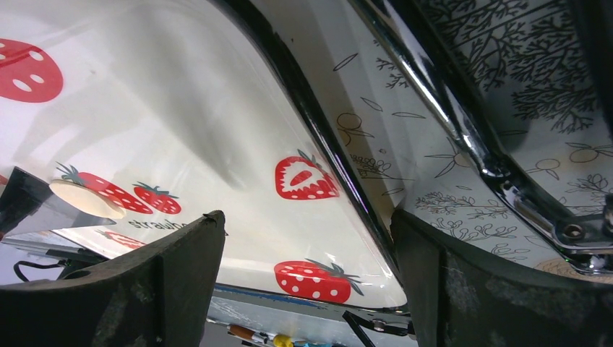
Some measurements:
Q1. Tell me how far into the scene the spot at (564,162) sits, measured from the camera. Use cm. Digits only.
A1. 9.7

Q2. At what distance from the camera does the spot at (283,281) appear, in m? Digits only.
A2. 0.277

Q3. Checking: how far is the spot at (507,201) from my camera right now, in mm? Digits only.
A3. 94

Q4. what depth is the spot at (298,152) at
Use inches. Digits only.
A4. 5.0

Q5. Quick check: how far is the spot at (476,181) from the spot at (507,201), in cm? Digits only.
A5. 2.3

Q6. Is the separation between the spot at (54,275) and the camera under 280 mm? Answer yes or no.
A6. no

